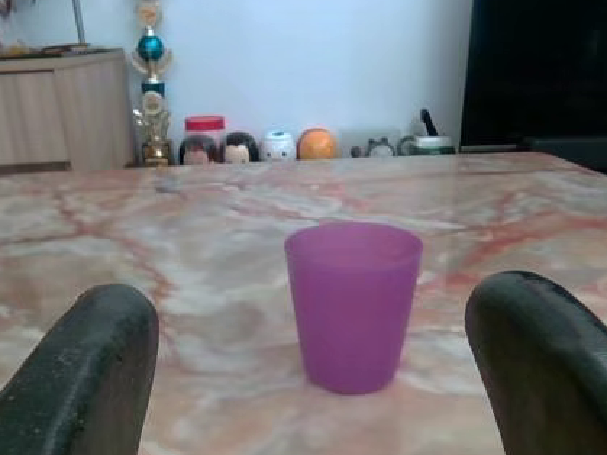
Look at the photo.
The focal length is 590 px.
* **the cup measured length:** 4 inches
